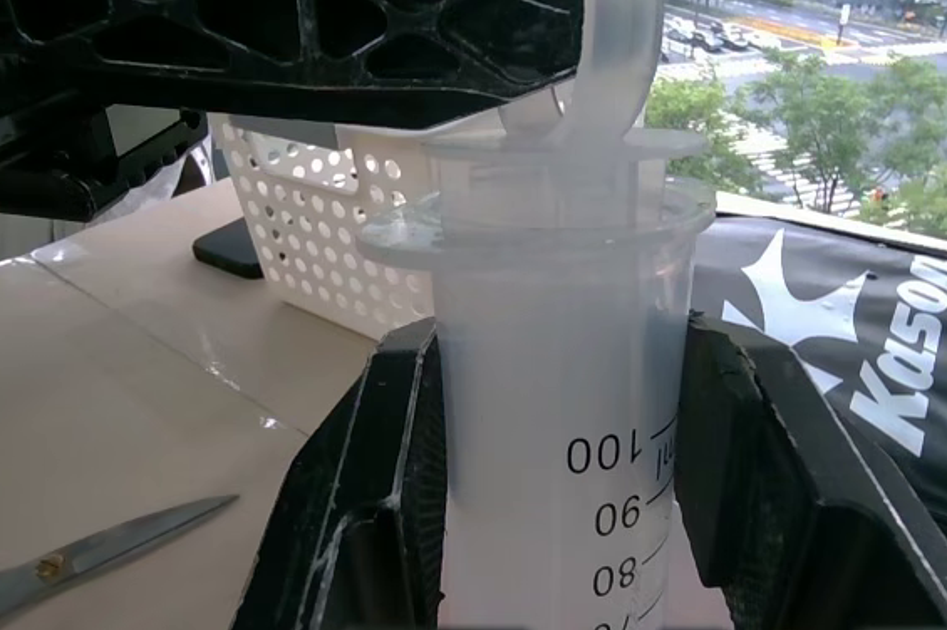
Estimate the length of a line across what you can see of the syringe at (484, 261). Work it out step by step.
Physical span ≈ 4.2 cm
Edges: (363, 246), (689, 287)
Apparent span = √((689 - 363)² + (287 - 246)²) = 329 px
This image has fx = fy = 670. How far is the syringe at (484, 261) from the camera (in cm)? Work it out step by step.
Depth = focal length · physical span / apparent span = 670 · 4.2 / 329 = 8.6 cm
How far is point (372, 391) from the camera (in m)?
0.079
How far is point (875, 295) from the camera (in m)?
0.296
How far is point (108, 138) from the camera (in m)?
0.088
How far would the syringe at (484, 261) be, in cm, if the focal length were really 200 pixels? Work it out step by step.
Depth = focal length · physical span / apparent span = 200 · 4.2 / 329 = 2.6 cm
